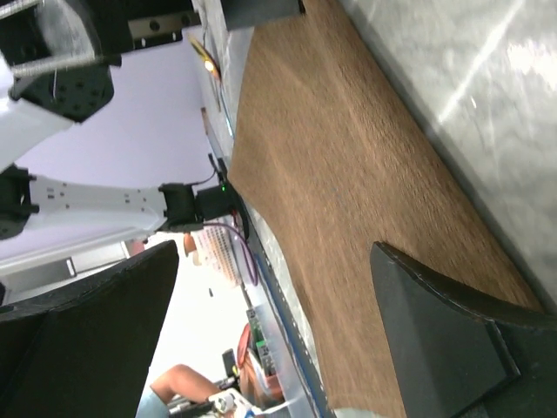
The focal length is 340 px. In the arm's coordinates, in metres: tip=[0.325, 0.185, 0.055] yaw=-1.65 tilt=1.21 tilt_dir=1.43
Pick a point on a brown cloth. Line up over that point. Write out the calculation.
Brown cloth: pixel (335, 163)
Going straight down, the gripper lands at: (361, 223)
Error right in the image ≈ -0.030 m
Error up in the image ≈ 0.013 m
Image right, in the arm's axes = (cos(yaw), sin(yaw)) = (cos(-1.65), sin(-1.65)) = (-0.079, -0.997)
Image up, in the arm's axes = (-sin(yaw), cos(yaw)) = (0.997, -0.079)
Move = error right × image right + error up × image up = -0.030 × (-0.079, -0.997) + 0.013 × (0.997, -0.079) = (0.015, 0.029) m
Target = tip + move = (0.325, 0.185) + (0.015, 0.029) = (0.340, 0.214) m
Length of the move = √(0.015² + 0.029²) = 0.033 m
Lined up before moving (within 0.02 m)? 0.033 ≥ 0.02, so no
